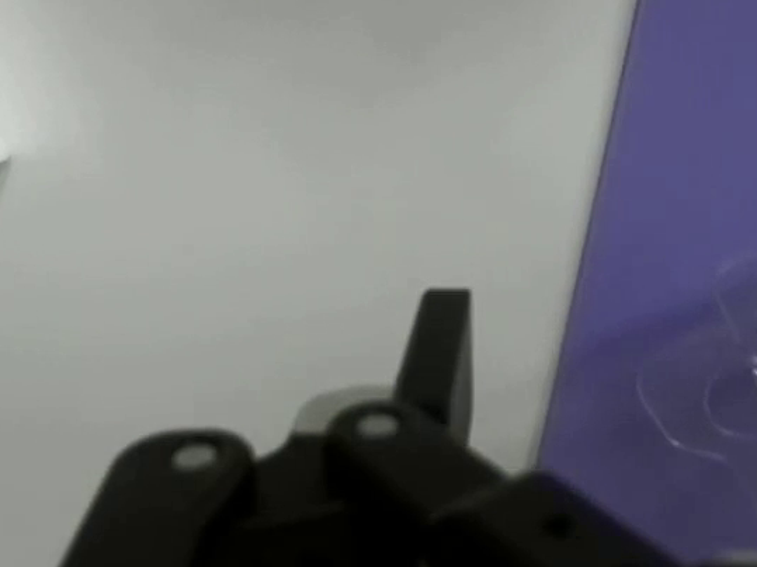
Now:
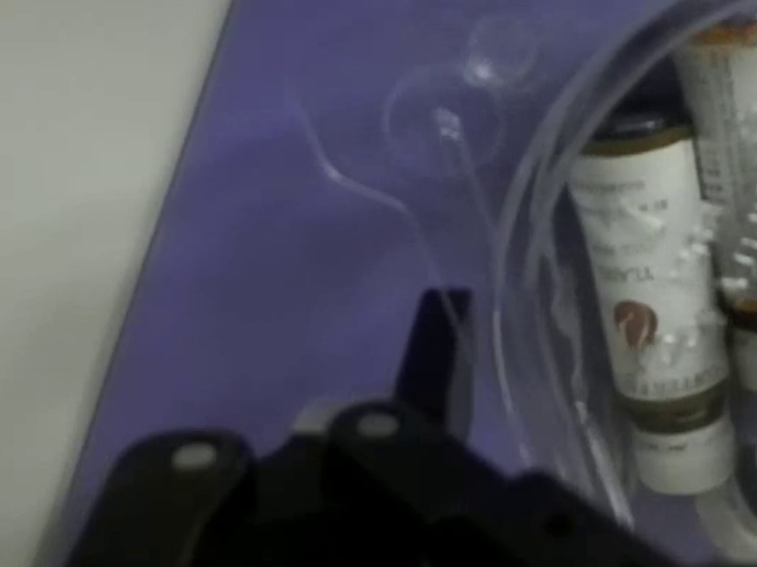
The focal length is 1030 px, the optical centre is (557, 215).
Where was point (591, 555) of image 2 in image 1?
on the gripper
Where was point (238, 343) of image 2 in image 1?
[622, 477]
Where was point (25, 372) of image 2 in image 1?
hidden
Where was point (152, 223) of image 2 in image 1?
[551, 394]
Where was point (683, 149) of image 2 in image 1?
out of view
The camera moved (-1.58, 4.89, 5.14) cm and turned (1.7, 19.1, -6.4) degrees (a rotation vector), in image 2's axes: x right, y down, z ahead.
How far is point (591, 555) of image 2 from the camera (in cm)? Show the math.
In image 1: it moves with the camera, so can't triangulate
Depth by eye: about 8.8 cm
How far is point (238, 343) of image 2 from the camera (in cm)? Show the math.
In image 1: (622, 477)
Lens distortion: small
With the camera's turn undone = (622, 477) rotated by (-1.7, -19.1, 6.4) degrees = (238, 507)
Parallax in y = 507 - 343 = 164 px
Pixels from centre = 507 - 215 = 292 px
Depth = (focal length * move down - pixels from centre * move ahead) / parallax = (1030 * 4.89 - 292 * 5.14) / 164 = (5036.7 - 1500.88) / 164 = 3535.82 / 164 = 21.6 cm
